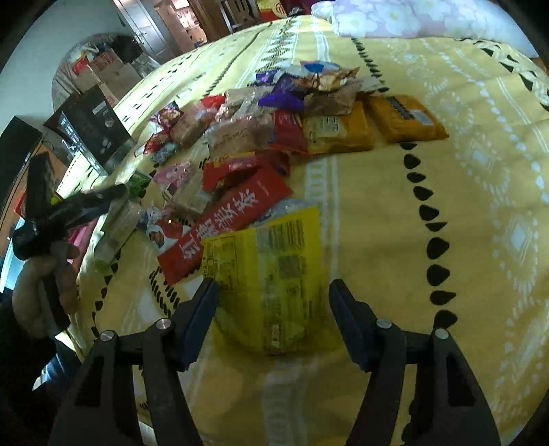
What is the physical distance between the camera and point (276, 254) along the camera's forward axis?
0.11 meters

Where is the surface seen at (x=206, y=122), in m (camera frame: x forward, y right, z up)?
(0.267, -0.097, 0.152)

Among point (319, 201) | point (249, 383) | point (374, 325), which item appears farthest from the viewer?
point (319, 201)

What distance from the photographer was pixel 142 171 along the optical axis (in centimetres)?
28.1

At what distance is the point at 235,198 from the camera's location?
165 mm

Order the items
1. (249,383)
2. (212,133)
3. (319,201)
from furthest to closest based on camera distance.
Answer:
(212,133) → (319,201) → (249,383)

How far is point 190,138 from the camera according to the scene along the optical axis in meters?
0.27

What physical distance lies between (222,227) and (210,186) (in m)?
0.04

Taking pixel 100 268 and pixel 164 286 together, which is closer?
pixel 164 286

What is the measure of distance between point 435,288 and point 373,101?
20.3cm

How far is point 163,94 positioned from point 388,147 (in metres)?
0.62

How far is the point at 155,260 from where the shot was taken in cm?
18.1

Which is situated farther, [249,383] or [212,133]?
[212,133]

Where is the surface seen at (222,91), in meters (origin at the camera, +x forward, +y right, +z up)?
(0.340, -0.100, 0.265)

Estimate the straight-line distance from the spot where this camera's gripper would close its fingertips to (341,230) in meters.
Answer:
0.06

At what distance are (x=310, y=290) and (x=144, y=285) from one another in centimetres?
15.9

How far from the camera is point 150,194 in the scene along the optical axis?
242 mm

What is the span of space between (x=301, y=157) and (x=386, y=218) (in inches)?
3.73

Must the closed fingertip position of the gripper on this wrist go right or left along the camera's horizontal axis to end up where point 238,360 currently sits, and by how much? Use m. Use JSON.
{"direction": "left", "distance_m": 0.024}

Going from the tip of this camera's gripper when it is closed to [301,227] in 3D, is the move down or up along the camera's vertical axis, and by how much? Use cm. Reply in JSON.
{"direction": "up", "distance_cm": 3.7}

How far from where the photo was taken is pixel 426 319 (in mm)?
92

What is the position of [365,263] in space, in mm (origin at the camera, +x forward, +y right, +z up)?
(126, 59, -23)

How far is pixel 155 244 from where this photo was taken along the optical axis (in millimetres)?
185

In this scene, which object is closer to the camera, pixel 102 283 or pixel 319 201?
pixel 319 201

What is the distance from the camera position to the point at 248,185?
16.6cm

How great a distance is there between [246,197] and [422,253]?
0.449 feet

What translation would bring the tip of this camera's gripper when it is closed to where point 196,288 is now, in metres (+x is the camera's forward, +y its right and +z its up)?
(0.022, -0.061, -0.010)
